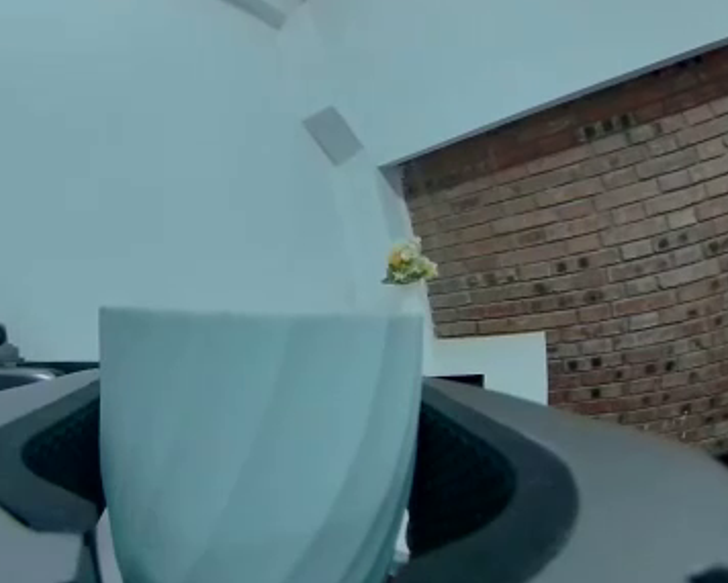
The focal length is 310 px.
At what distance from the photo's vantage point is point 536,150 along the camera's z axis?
1.016m

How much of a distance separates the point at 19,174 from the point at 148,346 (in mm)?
617

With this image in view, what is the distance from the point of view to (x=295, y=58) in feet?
3.151

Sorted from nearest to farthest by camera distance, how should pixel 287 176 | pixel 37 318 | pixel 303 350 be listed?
pixel 303 350
pixel 37 318
pixel 287 176

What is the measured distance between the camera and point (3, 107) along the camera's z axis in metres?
0.237

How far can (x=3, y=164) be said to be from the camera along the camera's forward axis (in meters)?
0.263

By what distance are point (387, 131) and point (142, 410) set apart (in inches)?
47.61

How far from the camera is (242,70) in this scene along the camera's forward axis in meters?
0.778

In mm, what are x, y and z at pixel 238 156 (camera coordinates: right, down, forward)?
(-341, -374, 755)

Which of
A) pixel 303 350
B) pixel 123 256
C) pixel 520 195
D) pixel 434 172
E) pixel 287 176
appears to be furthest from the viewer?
pixel 434 172

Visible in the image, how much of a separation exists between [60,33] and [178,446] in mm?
859

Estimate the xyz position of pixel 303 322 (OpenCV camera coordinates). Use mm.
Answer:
(-15, 8, 78)

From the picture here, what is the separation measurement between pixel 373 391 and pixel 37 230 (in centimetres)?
62.3

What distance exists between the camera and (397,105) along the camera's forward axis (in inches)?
41.15

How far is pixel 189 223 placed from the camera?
0.621 m

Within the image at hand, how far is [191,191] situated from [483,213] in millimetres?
1009

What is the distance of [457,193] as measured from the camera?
46.48 inches

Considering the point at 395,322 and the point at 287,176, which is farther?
the point at 287,176

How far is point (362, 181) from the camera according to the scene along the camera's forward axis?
113.2 centimetres

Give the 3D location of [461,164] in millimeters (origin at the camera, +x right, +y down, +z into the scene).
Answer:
(390, -459, 1145)

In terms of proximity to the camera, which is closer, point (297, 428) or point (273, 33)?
point (297, 428)

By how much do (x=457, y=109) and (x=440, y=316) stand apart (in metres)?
0.780
